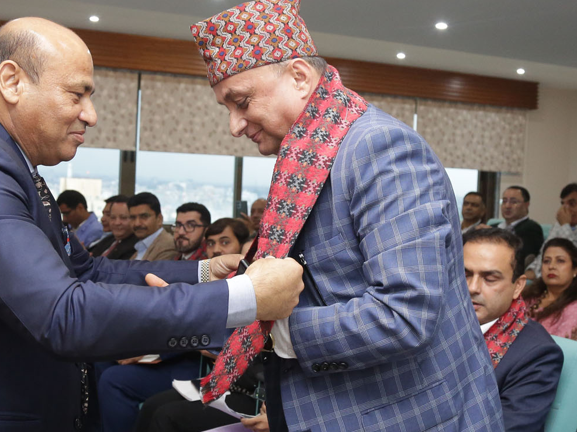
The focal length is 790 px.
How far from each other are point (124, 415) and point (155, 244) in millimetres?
1608

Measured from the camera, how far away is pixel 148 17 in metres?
7.28

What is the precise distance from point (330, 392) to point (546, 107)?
33.9 feet

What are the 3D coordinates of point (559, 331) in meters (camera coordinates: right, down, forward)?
(1.18, 0.50, 3.42)

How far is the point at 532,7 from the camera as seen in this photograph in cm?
496

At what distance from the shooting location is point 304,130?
1.21 meters

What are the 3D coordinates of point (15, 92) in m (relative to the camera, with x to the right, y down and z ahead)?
(-0.40, -0.18, 1.17)

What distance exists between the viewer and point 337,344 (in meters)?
1.07

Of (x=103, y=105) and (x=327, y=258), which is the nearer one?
(x=327, y=258)

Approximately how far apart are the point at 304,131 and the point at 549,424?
4.48 feet

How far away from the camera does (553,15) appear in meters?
5.11

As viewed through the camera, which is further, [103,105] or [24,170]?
[103,105]

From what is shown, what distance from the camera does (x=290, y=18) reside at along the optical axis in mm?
1270

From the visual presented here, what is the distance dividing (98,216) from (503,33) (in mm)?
4714

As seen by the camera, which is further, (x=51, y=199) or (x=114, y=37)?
(x=114, y=37)

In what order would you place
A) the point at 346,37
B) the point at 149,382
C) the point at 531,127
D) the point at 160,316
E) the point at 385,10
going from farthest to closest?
1. the point at 531,127
2. the point at 346,37
3. the point at 385,10
4. the point at 149,382
5. the point at 160,316

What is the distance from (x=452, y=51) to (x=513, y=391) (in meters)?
6.38

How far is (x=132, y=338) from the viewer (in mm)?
997

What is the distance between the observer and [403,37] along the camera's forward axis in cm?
600

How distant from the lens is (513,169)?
410 inches

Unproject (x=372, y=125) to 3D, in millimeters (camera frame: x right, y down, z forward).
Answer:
(124, -133, 1176)

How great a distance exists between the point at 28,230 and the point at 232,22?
1.53 feet

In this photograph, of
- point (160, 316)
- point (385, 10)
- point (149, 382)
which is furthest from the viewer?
point (385, 10)
